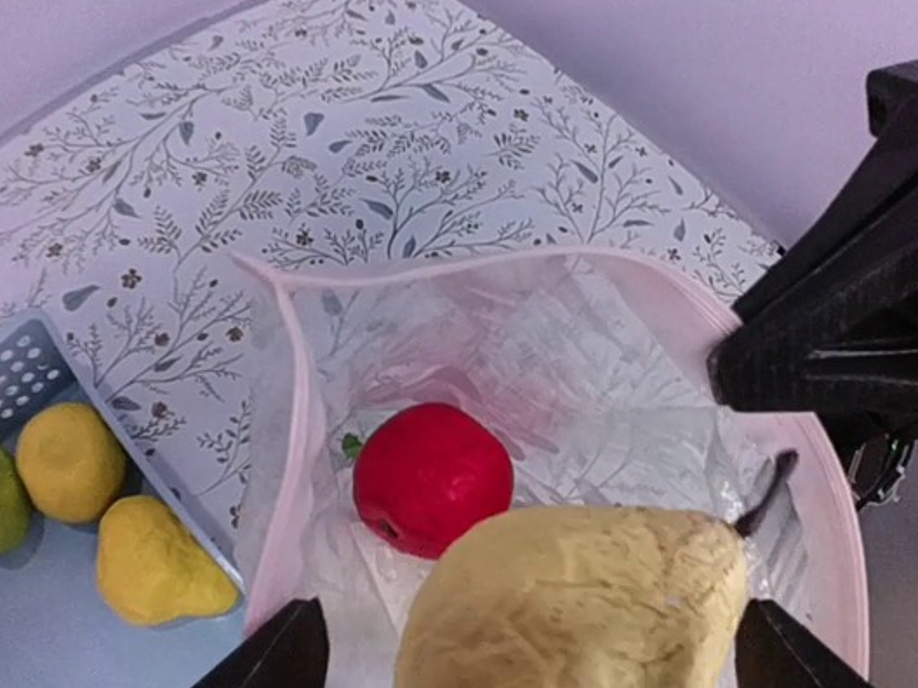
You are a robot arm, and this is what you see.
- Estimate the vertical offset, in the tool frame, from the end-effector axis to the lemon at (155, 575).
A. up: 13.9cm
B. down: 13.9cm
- B.
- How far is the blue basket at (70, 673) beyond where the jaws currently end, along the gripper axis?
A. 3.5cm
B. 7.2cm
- B.
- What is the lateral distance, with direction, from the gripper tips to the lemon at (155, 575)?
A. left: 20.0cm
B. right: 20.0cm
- A.
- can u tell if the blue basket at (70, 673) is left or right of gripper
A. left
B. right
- A.
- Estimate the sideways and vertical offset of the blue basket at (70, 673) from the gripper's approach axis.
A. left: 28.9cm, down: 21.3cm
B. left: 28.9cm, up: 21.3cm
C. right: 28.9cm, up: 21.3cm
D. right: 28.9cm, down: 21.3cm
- A.
